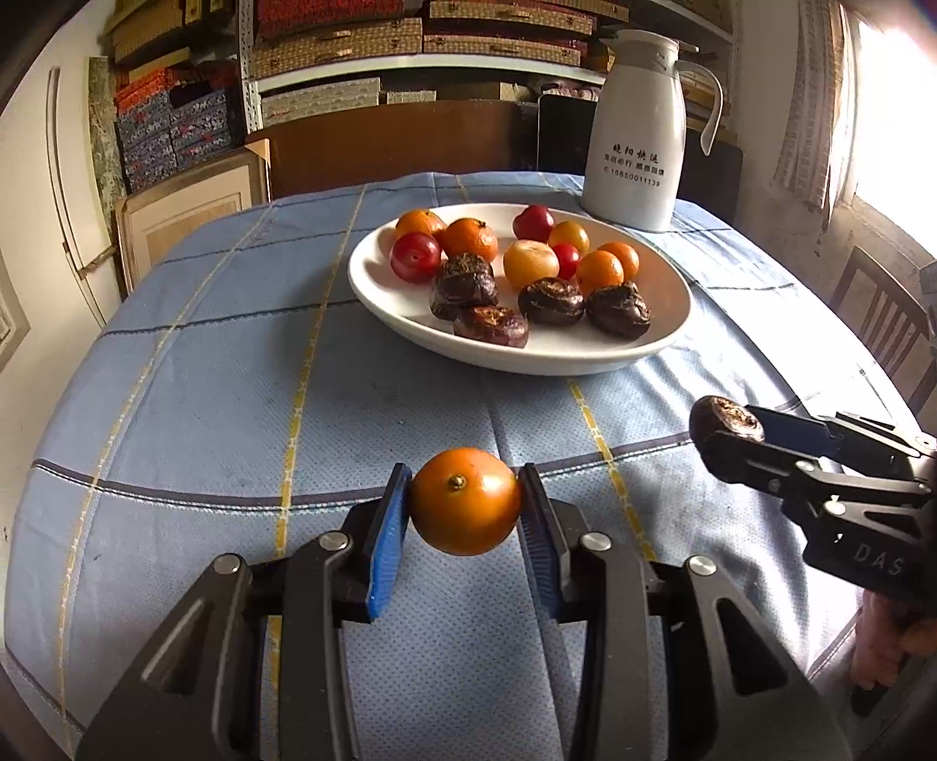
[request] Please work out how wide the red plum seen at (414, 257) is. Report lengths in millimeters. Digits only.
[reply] 38
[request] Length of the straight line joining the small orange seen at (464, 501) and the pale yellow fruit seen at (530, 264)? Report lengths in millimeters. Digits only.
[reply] 187
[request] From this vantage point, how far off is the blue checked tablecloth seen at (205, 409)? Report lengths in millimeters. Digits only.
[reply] 185
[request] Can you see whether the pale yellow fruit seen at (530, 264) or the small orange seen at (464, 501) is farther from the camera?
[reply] pale yellow fruit
